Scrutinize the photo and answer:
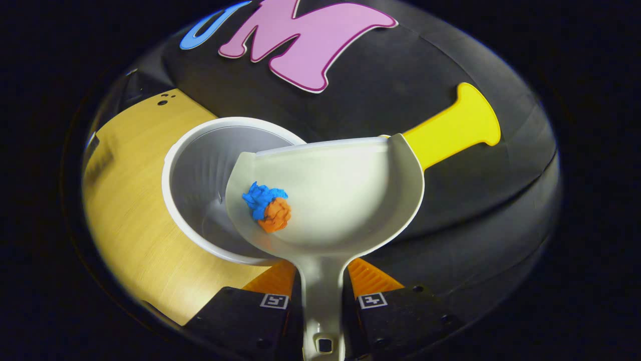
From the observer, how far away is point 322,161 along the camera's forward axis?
182 millimetres

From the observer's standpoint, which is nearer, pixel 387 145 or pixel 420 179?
pixel 420 179

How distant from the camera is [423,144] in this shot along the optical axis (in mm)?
220

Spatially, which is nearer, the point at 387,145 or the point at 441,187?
the point at 387,145

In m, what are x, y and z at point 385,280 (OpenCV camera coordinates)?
(0.042, 0.072, 0.082)

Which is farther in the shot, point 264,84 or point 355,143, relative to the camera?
point 264,84

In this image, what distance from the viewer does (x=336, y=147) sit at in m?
0.182

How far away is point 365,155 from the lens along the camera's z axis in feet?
0.579

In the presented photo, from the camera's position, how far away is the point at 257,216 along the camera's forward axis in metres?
0.156

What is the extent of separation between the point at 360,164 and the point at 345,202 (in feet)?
0.169

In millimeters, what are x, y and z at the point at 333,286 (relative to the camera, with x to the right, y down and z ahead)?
(8, 77, 87)

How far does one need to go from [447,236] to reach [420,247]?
90mm

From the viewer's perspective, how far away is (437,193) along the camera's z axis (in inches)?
11.19

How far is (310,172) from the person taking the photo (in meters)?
0.180

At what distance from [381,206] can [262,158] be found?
156mm

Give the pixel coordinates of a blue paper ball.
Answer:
(260,197)

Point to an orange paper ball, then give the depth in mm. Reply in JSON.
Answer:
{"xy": [276, 216], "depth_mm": 157}

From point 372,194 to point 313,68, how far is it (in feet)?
0.772

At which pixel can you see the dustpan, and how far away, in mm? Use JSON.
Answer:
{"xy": [340, 195], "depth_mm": 167}

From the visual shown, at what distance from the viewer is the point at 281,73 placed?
213 millimetres
